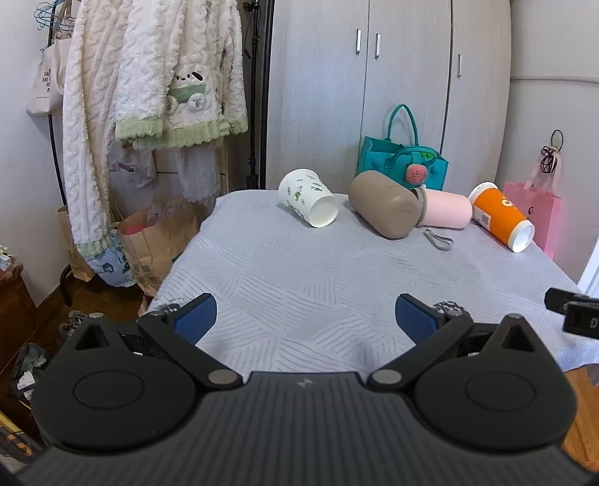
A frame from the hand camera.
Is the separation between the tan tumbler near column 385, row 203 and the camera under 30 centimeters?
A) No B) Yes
A) No
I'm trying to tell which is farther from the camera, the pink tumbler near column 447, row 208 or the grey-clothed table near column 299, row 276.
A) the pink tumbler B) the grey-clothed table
A) the pink tumbler
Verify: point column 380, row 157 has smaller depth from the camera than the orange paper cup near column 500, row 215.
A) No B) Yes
A) No
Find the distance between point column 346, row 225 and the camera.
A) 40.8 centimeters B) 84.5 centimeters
A) 40.8 centimeters
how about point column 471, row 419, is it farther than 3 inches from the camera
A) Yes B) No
B) No
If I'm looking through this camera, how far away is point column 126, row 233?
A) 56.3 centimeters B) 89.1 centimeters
B) 89.1 centimeters
